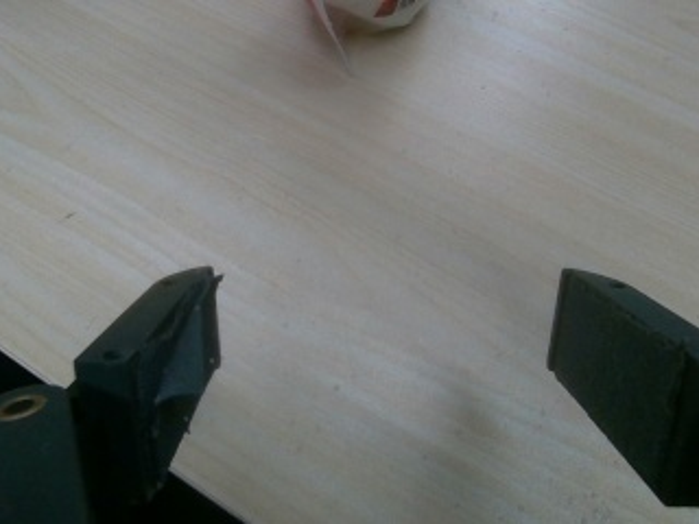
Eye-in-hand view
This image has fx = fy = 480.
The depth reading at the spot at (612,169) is 167 millimeters.
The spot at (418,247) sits 146 millimeters from the camera.
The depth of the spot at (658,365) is 71 millimeters.
